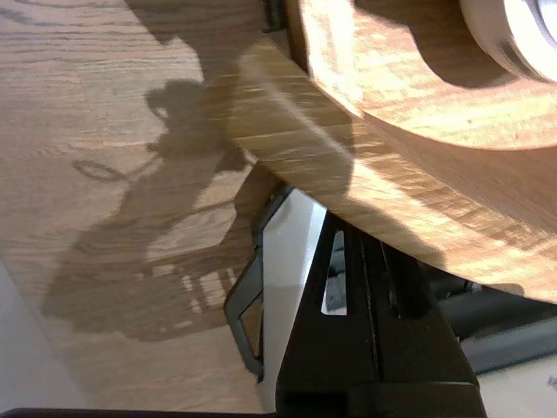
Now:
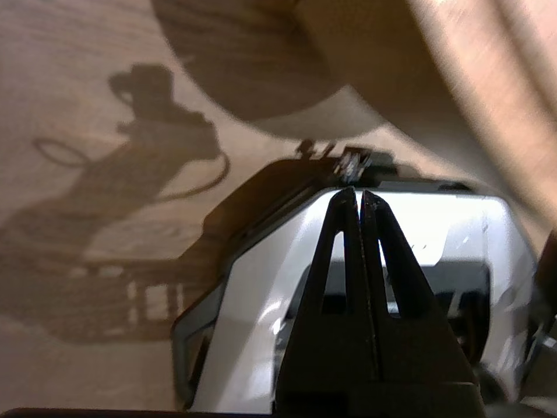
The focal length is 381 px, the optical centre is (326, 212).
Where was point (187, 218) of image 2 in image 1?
[220, 203]
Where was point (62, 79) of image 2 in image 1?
[64, 97]
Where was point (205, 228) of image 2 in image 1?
[238, 208]
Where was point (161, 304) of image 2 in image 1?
[217, 290]
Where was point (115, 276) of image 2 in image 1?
[168, 273]
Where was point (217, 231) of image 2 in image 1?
[250, 208]
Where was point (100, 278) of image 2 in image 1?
[156, 277]
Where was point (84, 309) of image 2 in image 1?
[151, 309]
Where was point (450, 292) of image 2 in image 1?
hidden
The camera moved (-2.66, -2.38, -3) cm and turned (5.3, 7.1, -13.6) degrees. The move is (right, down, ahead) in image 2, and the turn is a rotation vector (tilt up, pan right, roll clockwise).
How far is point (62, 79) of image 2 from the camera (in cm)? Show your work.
Same point in image 1: (64, 97)
Lens distortion: small
With the camera's turn undone = (64, 97) rotated by (-5.3, -7.1, 13.6) degrees = (32, 58)
Shift in x = 32 − 62 = -30 px
Pixels from centre = 32 − 326 = -294 px
Depth = (focal length × move right − pixels from centre × move ahead) / shift = (381 × (-2.66) − (-294) × (-3)) / (-30) = (-1013.46 − 882) / (-30) = -1895.46 / (-30) = 63.2 cm
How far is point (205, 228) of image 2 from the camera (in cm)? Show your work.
Same point in image 1: (238, 208)
Lens distortion: small
With the camera's turn undone = (238, 208) rotated by (-5.3, -7.1, 13.6) degrees = (186, 216)
Shift in x = 186 − 205 = -19 px
Pixels from centre = 186 − 326 = -140 px
Depth = (focal length × move right − pixels from centre × move ahead) / shift = (381 × (-2.66) − (-140) × (-3)) / (-19) = (-1013.46 − 420) / (-19) = -1433.46 / (-19) = 75.4 cm
